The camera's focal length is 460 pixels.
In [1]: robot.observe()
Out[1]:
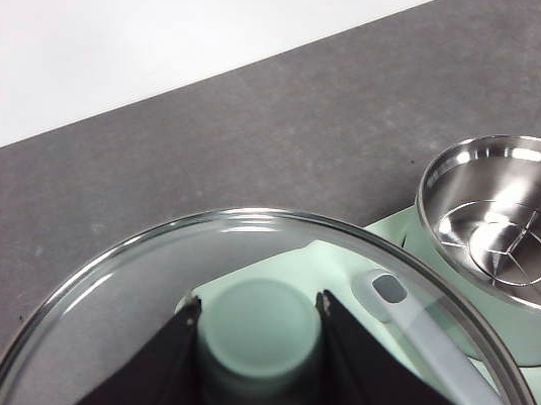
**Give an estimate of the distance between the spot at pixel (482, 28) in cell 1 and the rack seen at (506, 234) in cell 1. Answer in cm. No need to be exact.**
48 centimetres.

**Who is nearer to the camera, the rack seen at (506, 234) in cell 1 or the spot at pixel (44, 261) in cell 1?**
The rack seen at (506, 234) in cell 1.

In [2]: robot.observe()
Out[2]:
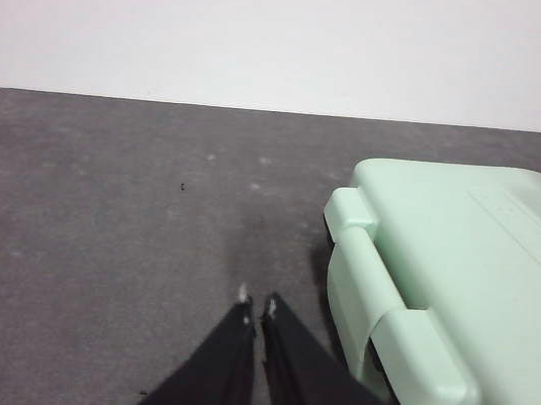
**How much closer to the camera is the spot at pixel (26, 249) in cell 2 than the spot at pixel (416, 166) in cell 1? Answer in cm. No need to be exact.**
21 centimetres.

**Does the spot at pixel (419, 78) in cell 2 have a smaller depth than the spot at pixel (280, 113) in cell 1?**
Nope.

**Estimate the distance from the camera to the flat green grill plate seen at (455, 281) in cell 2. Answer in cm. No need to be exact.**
23 centimetres.

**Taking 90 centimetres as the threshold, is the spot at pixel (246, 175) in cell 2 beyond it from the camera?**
Nope.

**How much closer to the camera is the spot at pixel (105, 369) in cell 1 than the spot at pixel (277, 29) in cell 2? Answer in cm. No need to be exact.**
50 centimetres.

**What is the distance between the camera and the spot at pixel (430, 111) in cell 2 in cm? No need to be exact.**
75 centimetres.

